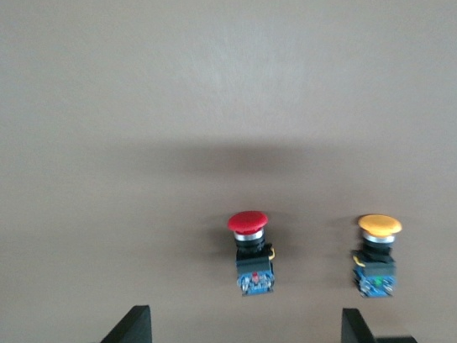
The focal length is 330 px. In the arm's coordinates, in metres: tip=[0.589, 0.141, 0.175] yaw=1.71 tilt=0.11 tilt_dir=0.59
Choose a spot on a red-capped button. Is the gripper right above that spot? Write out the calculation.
Red-capped button: at (247, 222)
Where the gripper would land: (250, 230)
Gap right in the picture ≈ -0.002 m
Gap up in the picture ≈ 0.004 m
Picture right, in the arm's axes = (cos(yaw), sin(yaw)) = (cos(1.71), sin(1.71)) = (-0.139, 0.990)
Picture up, in the arm's axes = (-sin(yaw), cos(yaw)) = (-0.990, -0.139)
Move = gap right × picture right + gap up × picture up = -0.002 × (-0.139, 0.990) + 0.004 × (-0.990, -0.139) = (-0.004, -0.003) m
New position = tip + move = (0.589, 0.141) + (-0.004, -0.003) = (0.585, 0.138) m
Length of the move = √((-0.004)² + (-0.003)²) = 0.005 m
Lined up (within 0.02 m)? 0.005 < 0.02, so yes
